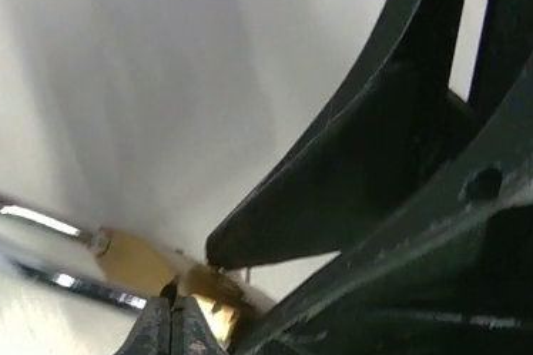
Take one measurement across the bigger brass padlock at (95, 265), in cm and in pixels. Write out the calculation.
Real size ≈ 2.5 cm
Opposite edges: (85, 297), (108, 227)
Size in pixels = √((108 − 85)² + (297 − 227)²) = 74 px
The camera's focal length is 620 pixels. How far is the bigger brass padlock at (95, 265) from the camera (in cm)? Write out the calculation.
Distance from the camera = focal length × real size ÷ size in pixels = 620 × 2.5 ÷ 74 = 20.9 cm
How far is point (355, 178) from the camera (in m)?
0.20
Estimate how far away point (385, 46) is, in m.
0.18
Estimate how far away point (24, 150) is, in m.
0.20
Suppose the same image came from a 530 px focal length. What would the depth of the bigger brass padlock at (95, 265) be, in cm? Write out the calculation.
Distance from the camera = focal length × real size ÷ size in pixels = 530 × 2.5 ÷ 74 = 17.9 cm
